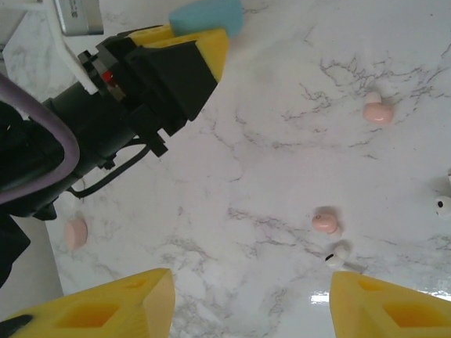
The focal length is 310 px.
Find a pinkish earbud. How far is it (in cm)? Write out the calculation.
Position in the image: (378, 113)
Edges: (365, 106), (392, 110)
Size in the image = sqrt((392 - 365)^2 + (110 - 106)^2) = 27 px
True size ≈ 2.0 cm
Depth = focal length * true size / size in the image = 310 * 2.0 / 27 = 23.0 cm
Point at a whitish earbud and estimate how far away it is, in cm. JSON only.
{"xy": [448, 206], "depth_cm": 20.3}
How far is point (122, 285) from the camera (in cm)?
7.8
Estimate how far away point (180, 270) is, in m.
0.410
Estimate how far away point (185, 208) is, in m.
0.387
